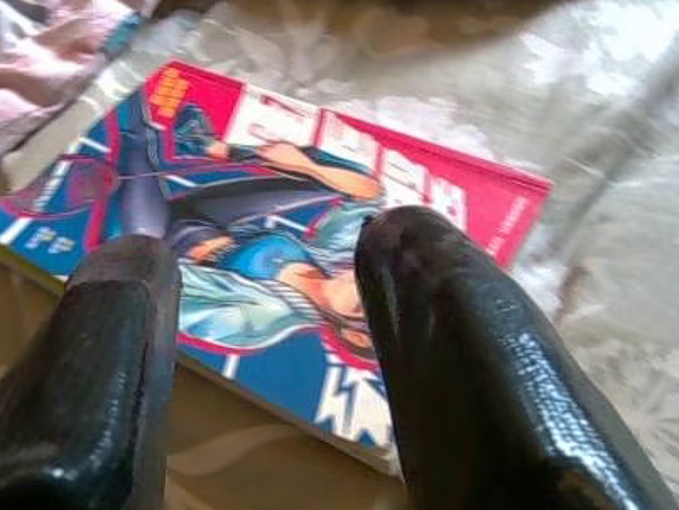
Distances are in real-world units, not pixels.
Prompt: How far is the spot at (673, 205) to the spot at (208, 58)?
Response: Approximately 9.6 inches.

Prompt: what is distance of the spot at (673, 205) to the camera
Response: Approximately 12.0 inches.

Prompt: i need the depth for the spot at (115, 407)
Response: Approximately 2.3 inches.

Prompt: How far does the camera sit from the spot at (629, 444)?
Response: Approximately 2.6 inches.

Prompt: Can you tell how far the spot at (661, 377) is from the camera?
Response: Approximately 9.9 inches.

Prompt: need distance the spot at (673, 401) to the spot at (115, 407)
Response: Approximately 9.2 inches.

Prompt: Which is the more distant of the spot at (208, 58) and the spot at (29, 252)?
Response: The spot at (208, 58).

